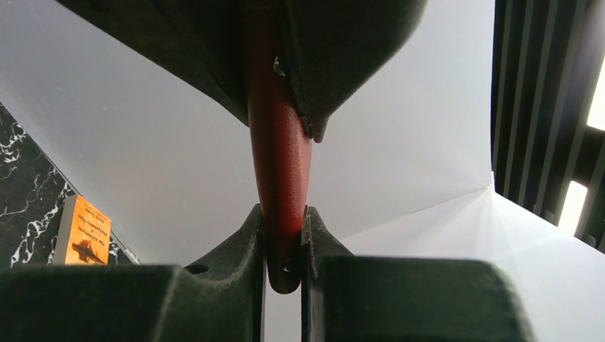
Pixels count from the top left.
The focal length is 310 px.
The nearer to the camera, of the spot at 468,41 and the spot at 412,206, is the spot at 468,41.
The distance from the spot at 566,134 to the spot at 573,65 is 508 mm.
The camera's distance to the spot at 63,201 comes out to 574 mm.
